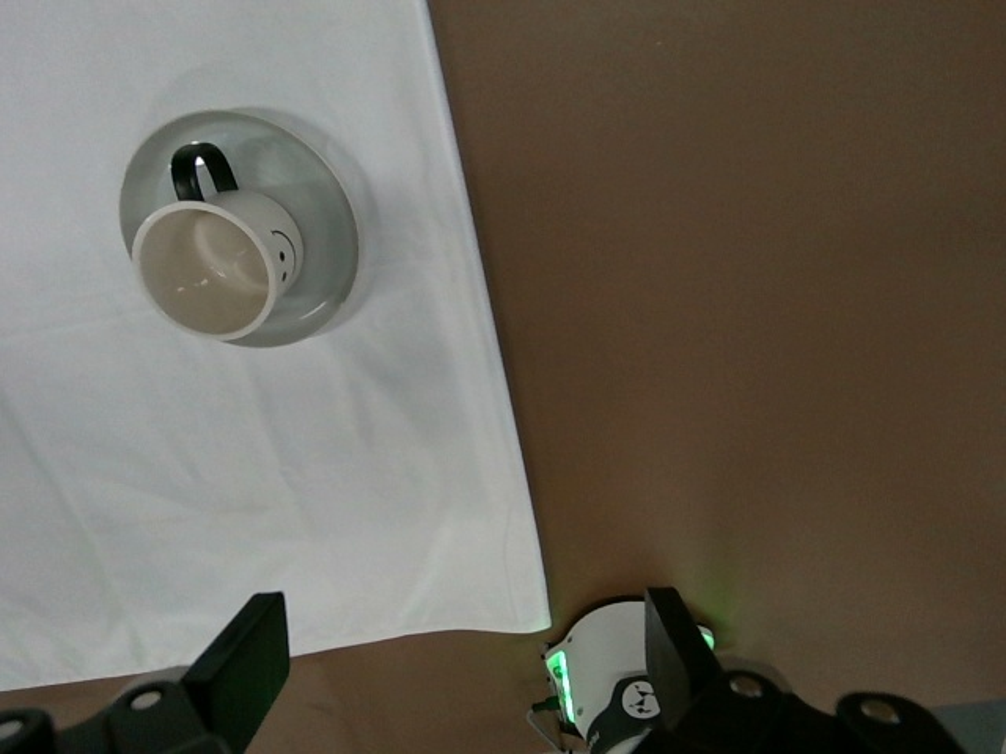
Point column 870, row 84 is zero centimetres above the table.
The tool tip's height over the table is thirty-seven centimetres.
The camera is forty-nine centimetres above the table.
